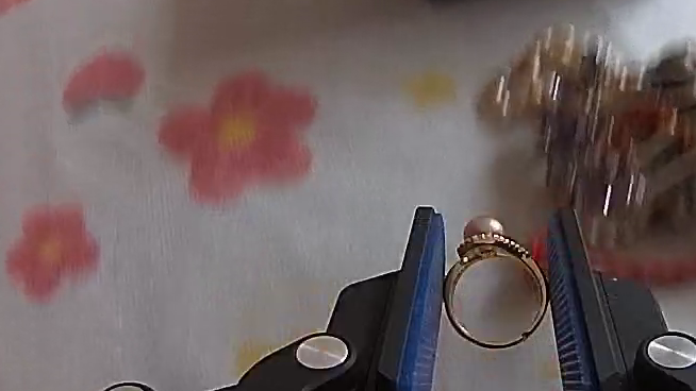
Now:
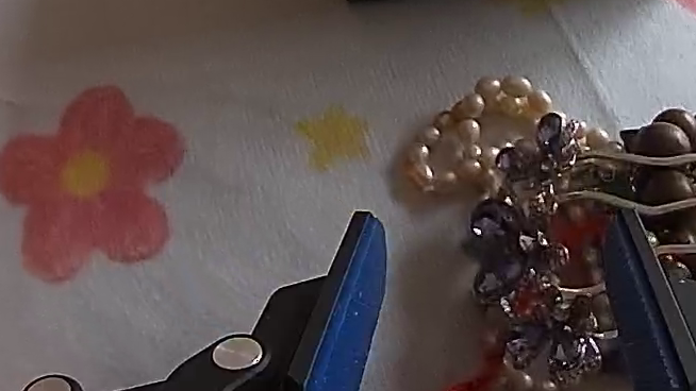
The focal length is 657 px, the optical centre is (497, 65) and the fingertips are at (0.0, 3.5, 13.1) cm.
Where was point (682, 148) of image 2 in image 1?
[693, 77]
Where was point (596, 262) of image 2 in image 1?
[634, 145]
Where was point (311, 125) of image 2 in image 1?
[412, 83]
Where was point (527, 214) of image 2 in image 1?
[579, 123]
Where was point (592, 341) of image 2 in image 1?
[637, 199]
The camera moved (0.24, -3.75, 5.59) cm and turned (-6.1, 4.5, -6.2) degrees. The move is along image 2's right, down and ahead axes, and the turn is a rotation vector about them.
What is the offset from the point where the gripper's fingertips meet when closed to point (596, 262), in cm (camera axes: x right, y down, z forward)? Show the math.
In image 1: (634, 145)
Lens distortion: small
Corrected for the turn = (634, 145) rotated by (6.1, -4.5, 6.2) degrees = (575, 85)
Parallax in y = 85 - 262 = -177 px
Pixels from centre = 85 - 65 = 20 px
Depth = (focal length * move down - pixels from centre * move ahead) / parallax = (657 * (-3.75) - 20 * 5.59) / (-177) = (-2463.75 - 111.8) / (-177) = -2575.55 / (-177) = 14.6 cm
Right of the camera ≈ 2.3 cm
Down from the camera ≈ 4.6 cm
From the fingertips = (right, down, depth) - fingertips = (2.3, 4.6, 14.6) - (0.0, 3.5, 13.1) = (2.3, 1.1, 1.5) cm
Between the fingers? maybe
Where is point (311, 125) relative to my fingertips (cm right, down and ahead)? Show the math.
In image 1: (412, 83)
Lens distortion: small
Corrected for the turn = (412, 83) rotated by (6.1, -4.5, 6.2) degrees = (361, 1)
Parallax in y = 1 - 125 = -124 px
Pixels from centre = 1 - 65 = -64 px
Depth = (focal length * move down - pixels from centre * move ahead) / parallax = (657 * (-3.75) - (-64) * 5.59) / (-124) = (-2463.75 - (-357.76)) / (-124) = -2105.99 / (-124) = 17.0 cm
Right of the camera = (x - centre x) * depth / focal length = (311 - 497) * 17.0 / 657 = -4.8 cm
Down from the camera = (y - centre y) * depth / focal length = (125 - 65) * 17.0 / 657 = 1.6 cm
From the fingertips = (right, down, depth) - fingertips = (-4.8, 1.6, 17.0) - (0.0, 3.5, 13.1) = (-4.8, -1.9, 3.9) cm
Between the fingers? no
